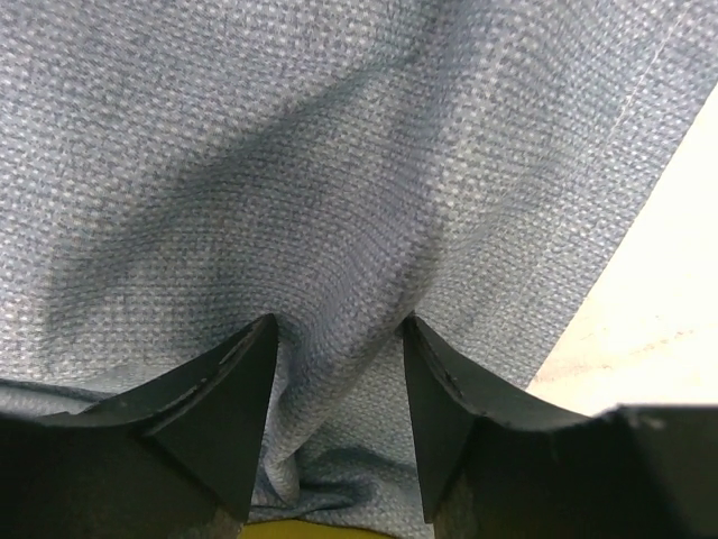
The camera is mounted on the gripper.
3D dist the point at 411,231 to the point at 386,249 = 0.3 inches
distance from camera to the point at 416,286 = 4.6 inches
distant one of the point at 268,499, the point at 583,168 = the point at 268,499
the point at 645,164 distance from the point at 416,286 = 3.1 inches
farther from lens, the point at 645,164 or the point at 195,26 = the point at 645,164
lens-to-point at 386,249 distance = 4.5 inches
